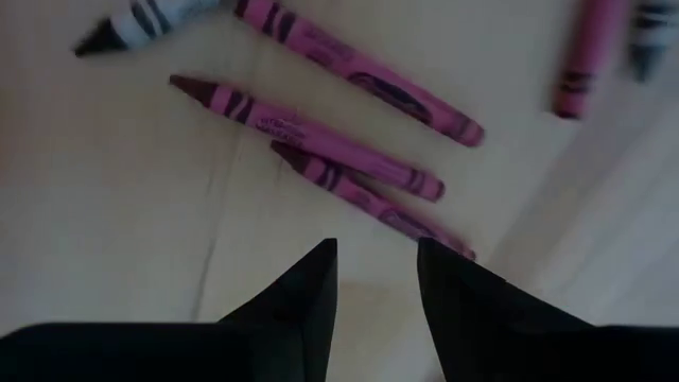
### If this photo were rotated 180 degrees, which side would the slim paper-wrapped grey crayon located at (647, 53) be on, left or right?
left

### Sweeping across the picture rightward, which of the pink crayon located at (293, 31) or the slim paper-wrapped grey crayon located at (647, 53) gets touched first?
the pink crayon

